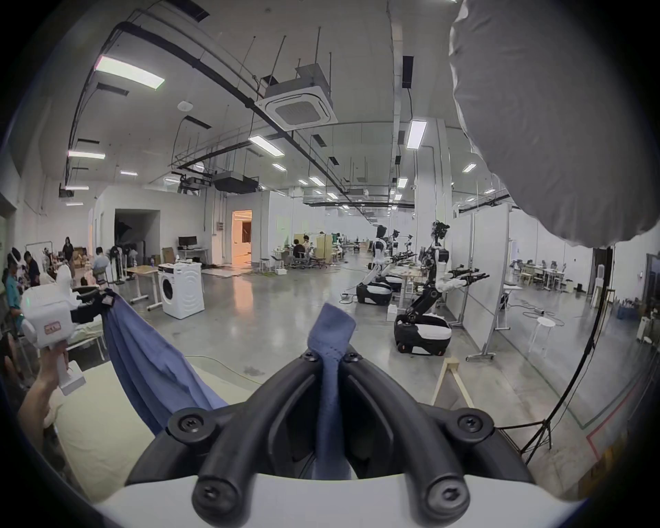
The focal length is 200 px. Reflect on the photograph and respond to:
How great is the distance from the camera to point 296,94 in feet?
6.592

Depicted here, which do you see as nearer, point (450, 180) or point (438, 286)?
point (438, 286)

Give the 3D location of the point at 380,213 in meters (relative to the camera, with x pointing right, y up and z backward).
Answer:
(1.888, 1.878, -6.975)

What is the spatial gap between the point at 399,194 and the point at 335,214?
8.406 feet

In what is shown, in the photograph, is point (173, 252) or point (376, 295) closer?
point (376, 295)

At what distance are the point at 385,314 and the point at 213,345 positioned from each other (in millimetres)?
2748

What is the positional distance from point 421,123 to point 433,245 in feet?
7.982

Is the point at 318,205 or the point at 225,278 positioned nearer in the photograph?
the point at 225,278

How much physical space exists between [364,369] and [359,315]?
3388 millimetres

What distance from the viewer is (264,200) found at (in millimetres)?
6674

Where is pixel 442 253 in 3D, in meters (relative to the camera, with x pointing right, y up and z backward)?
(1.168, 0.113, -1.815)

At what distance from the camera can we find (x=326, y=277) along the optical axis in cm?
611.5

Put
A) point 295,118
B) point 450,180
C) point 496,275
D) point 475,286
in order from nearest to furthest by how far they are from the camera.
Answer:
point 496,275
point 475,286
point 295,118
point 450,180

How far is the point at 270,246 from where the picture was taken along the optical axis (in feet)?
22.357

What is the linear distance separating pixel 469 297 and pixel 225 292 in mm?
4909

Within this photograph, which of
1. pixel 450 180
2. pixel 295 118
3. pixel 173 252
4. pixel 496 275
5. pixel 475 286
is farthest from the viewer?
pixel 173 252

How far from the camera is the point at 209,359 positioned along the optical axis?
1.722m

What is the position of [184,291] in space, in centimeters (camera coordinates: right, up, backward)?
(-231.2, -42.7, -253.4)

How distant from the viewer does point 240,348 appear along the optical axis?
81.51 inches

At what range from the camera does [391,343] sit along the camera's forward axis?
231.8 cm

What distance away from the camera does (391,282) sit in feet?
14.734

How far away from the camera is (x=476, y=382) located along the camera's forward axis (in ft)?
4.457

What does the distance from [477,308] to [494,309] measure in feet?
1.653
